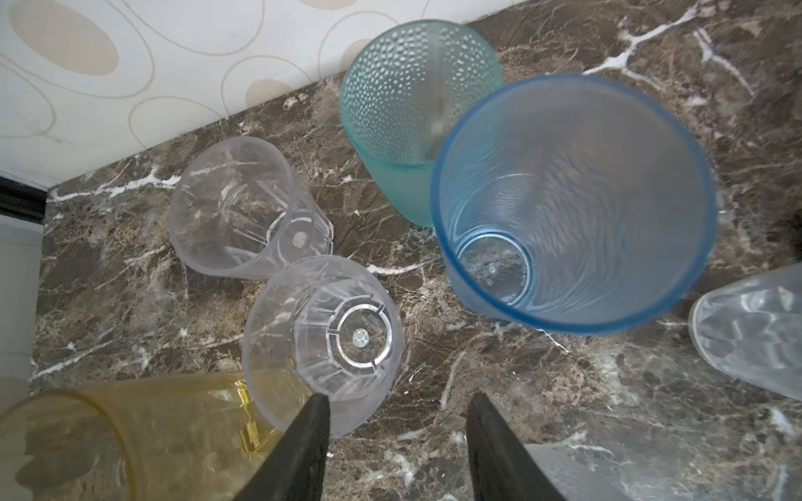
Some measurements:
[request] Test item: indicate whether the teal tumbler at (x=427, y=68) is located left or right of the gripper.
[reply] Right.
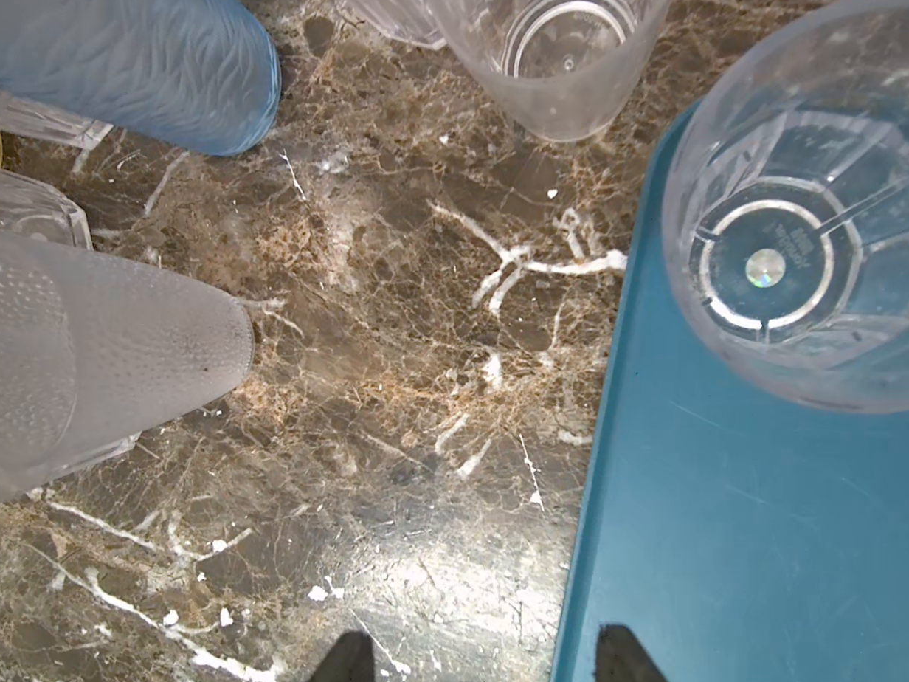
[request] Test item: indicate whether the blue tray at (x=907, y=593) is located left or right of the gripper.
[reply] Right.
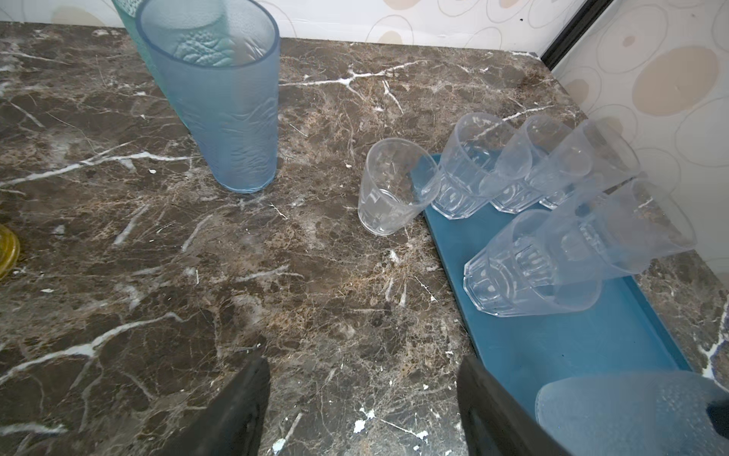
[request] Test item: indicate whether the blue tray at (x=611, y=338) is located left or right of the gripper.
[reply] Right.
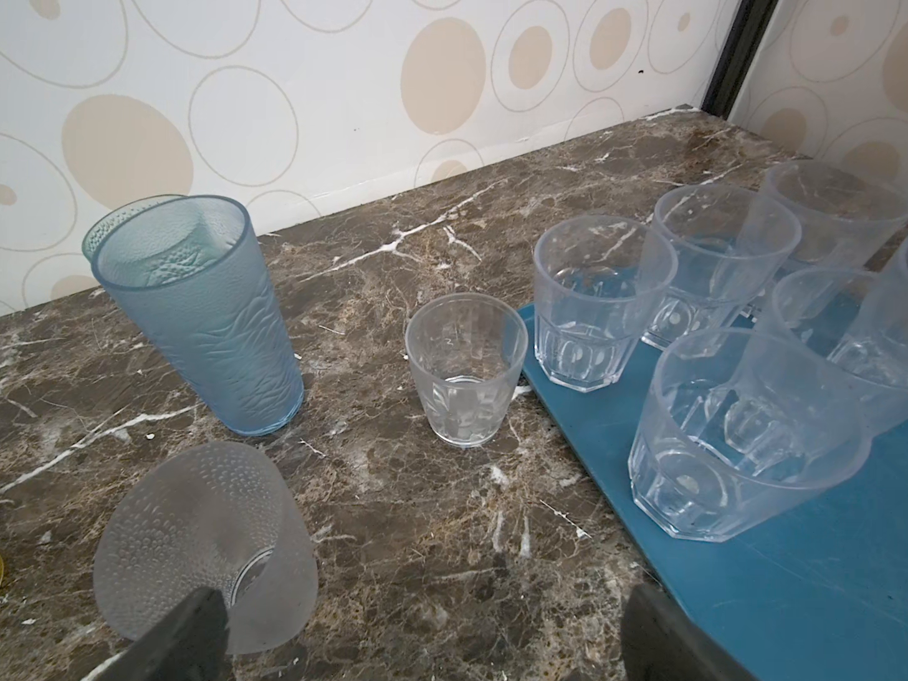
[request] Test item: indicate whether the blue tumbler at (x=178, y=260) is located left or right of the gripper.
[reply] Left.
